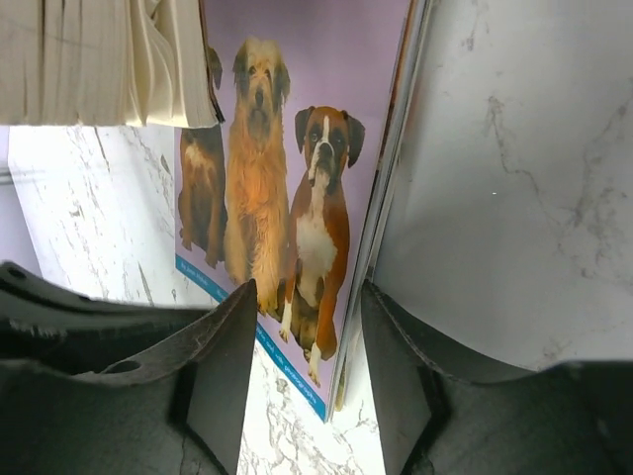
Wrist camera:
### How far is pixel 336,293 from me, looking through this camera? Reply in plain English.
In camera coordinates, pixel 336,293 has a depth of 154 millimetres.

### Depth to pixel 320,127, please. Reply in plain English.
Looking through the camera, pixel 320,127 is about 145 millimetres away.

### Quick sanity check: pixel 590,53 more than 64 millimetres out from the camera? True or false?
True.

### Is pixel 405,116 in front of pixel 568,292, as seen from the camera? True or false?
False.

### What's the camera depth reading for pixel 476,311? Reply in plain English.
The camera sees pixel 476,311 at a depth of 122 millimetres.

